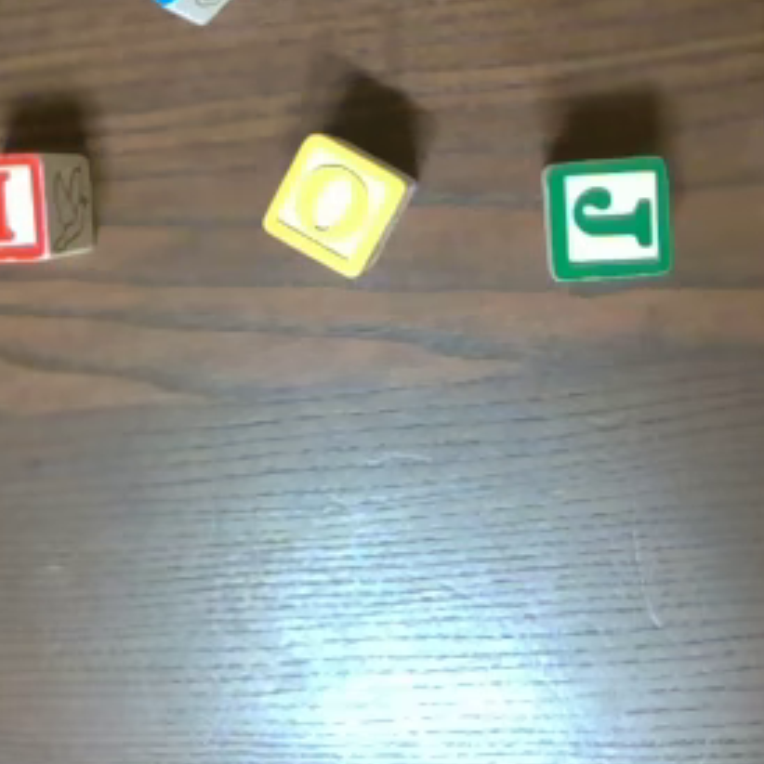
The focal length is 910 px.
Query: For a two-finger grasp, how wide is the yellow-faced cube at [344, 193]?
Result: About 31 millimetres
